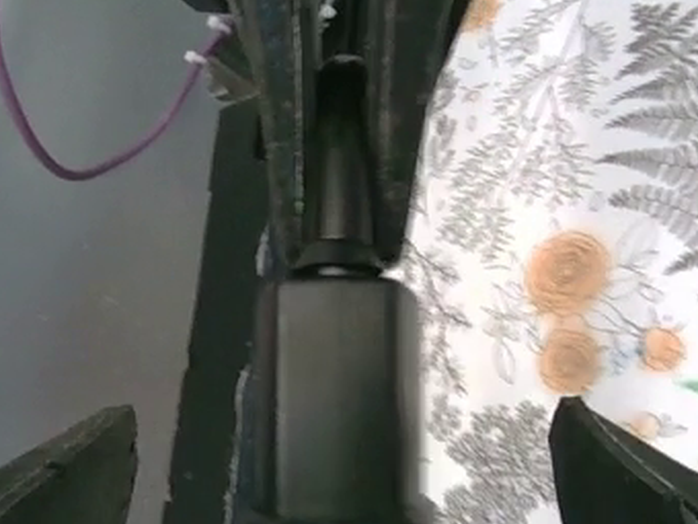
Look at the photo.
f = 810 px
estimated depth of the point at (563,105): 0.40 m
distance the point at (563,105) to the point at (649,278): 0.10 m
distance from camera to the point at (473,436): 0.36 m
